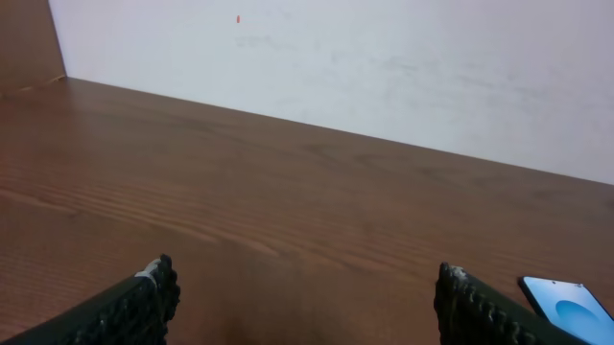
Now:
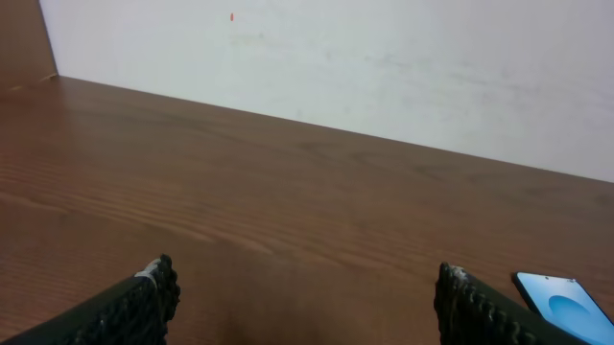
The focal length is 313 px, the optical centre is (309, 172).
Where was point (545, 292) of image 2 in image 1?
[552, 297]
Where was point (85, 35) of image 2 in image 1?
[94, 37]
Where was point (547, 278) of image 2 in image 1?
[554, 282]
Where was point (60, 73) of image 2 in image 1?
[69, 74]
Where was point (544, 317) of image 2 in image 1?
[550, 321]
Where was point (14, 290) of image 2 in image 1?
[23, 289]
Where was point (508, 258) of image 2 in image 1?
[514, 261]
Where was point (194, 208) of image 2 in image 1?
[199, 209]
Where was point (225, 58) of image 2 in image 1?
[231, 60]
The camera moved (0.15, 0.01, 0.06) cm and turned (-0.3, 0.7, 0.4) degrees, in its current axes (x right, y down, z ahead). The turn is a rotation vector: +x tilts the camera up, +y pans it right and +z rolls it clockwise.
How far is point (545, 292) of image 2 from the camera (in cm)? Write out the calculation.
In image 1: (552, 297)
Lens distortion: small
With the camera's turn undone = (552, 297) rotated by (0.3, -0.7, -0.4) degrees = (546, 292)
Disparity in x = 546 − 545 = 1 px, too small to triangulate
Depth ≈ 32.0 cm
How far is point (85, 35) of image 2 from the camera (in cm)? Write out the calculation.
In image 1: (94, 37)
Lens distortion: small
With the camera's turn undone = (94, 37) rotated by (0.3, -0.7, -0.4) degrees = (87, 35)
Disparity in x = 87 − 85 = 2 px, too small to triangulate
Depth ≈ 57.9 cm
